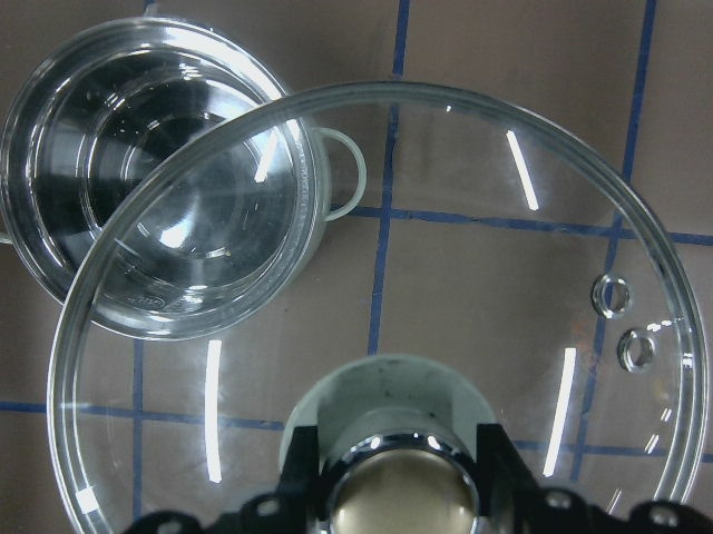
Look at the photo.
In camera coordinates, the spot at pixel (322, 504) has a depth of 13.5 cm.
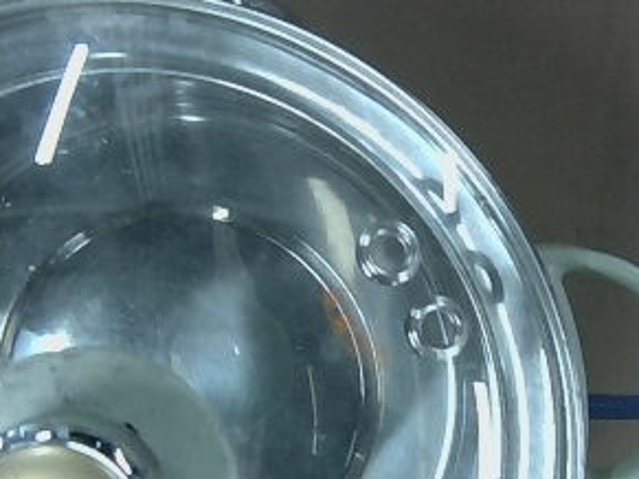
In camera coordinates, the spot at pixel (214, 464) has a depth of 23.2 cm.
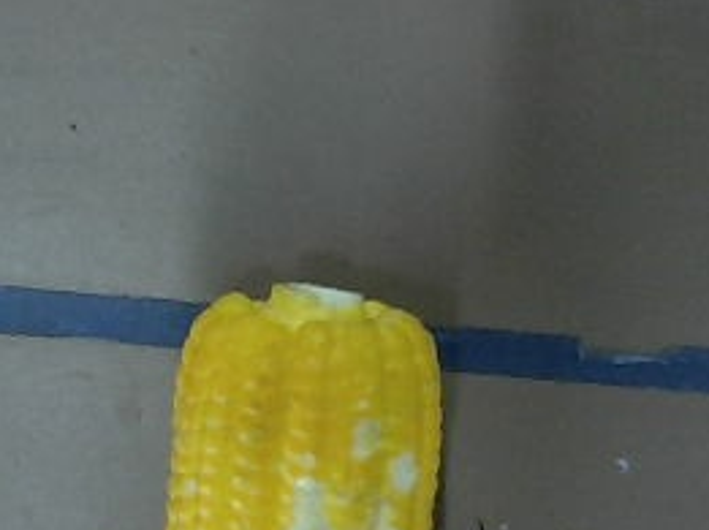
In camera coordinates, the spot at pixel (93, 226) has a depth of 23.5 cm.
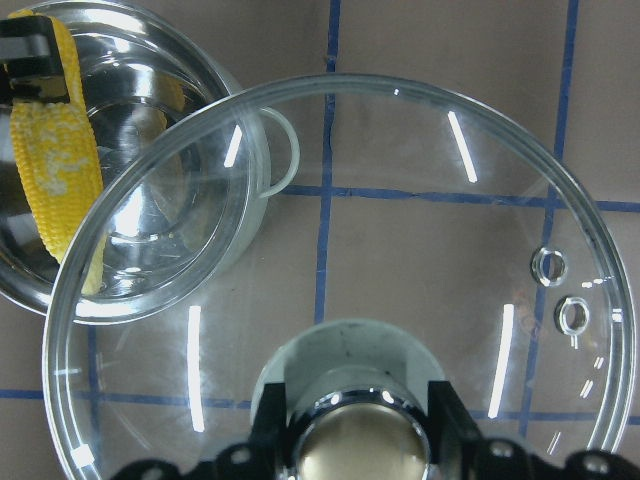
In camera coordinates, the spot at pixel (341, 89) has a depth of 18.5 cm.
